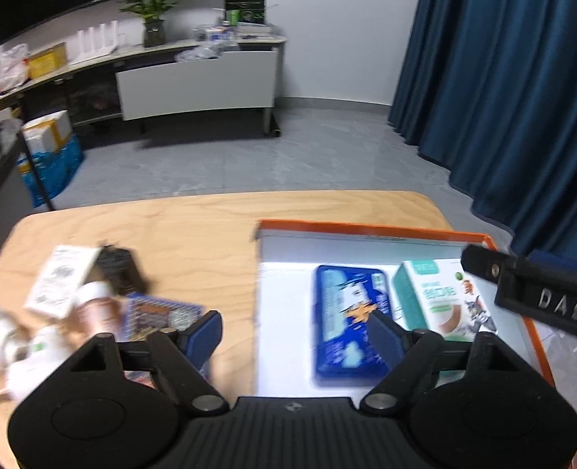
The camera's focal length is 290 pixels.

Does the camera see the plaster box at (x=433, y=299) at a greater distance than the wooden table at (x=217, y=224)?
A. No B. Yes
A. No
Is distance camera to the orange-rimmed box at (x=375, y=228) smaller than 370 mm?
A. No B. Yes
B. Yes
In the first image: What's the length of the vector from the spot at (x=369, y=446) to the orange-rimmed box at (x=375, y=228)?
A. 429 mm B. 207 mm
B. 207 mm
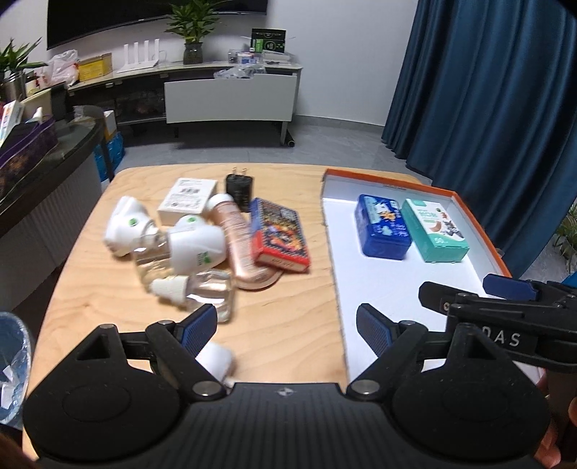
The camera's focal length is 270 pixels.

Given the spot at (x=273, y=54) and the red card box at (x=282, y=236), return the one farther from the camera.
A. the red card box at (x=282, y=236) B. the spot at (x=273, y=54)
B. the spot at (x=273, y=54)
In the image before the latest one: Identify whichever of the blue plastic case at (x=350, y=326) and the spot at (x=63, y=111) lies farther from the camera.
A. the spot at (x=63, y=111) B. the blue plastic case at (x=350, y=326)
A. the spot at (x=63, y=111)
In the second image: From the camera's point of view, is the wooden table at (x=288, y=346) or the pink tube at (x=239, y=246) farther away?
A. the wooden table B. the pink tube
B. the pink tube
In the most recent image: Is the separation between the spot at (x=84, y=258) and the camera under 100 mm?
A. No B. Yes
A. No
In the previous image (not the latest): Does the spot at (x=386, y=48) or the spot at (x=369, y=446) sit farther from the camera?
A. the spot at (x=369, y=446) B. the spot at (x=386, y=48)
B. the spot at (x=386, y=48)
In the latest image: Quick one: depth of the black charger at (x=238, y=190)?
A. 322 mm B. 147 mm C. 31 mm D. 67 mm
A. 322 mm
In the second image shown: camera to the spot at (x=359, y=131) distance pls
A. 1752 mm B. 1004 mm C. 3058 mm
A. 1752 mm
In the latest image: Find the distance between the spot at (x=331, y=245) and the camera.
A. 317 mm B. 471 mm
A. 317 mm
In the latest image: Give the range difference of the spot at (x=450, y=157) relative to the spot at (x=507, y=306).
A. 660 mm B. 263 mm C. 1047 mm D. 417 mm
C. 1047 mm
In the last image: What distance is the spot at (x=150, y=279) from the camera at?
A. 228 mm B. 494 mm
A. 228 mm
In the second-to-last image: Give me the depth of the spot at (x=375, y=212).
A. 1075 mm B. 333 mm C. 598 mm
B. 333 mm
